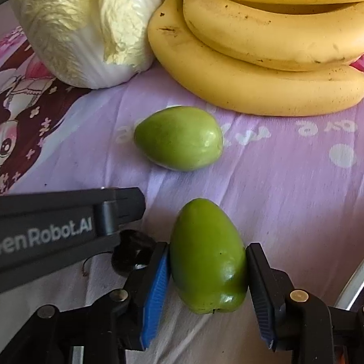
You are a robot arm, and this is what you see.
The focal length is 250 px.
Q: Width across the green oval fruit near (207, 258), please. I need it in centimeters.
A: I'd say 3 centimeters.
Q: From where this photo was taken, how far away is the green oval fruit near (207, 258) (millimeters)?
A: Maybe 98 millimeters.
